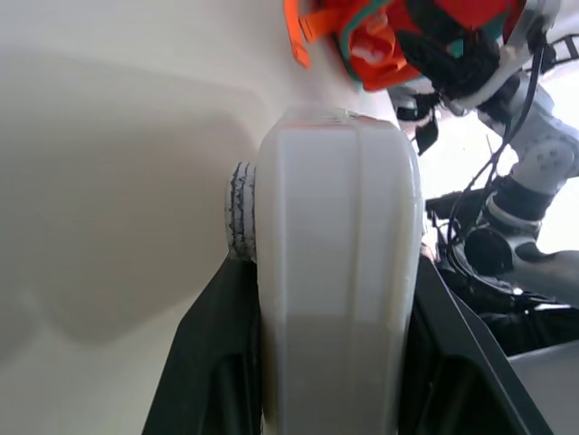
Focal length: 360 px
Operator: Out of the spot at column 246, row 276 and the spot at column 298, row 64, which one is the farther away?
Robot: the spot at column 298, row 64
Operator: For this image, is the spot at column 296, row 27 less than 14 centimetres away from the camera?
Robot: nope
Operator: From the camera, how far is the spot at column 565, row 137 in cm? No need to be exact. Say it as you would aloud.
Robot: thirty-five centimetres
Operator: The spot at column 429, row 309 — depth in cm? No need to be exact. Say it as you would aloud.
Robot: six centimetres
